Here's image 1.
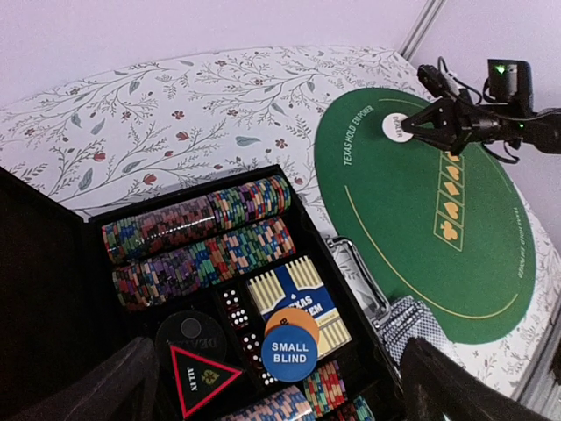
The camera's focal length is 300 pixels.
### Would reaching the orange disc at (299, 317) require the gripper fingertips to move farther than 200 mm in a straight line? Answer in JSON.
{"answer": false}

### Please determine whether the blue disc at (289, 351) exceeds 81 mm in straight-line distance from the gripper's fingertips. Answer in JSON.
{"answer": true}

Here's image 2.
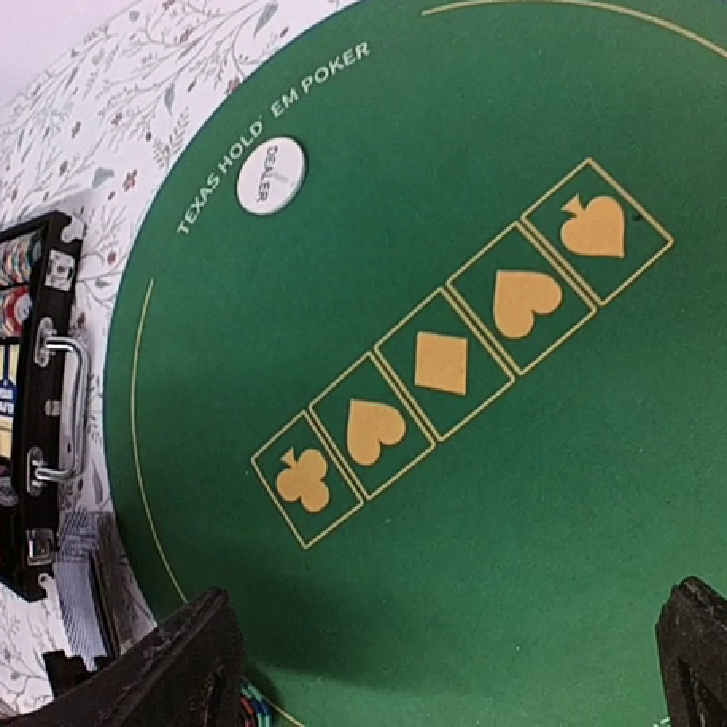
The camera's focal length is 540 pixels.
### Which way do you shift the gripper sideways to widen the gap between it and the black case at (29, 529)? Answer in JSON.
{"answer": "right"}

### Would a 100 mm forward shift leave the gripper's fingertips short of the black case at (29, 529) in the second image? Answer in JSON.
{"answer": true}

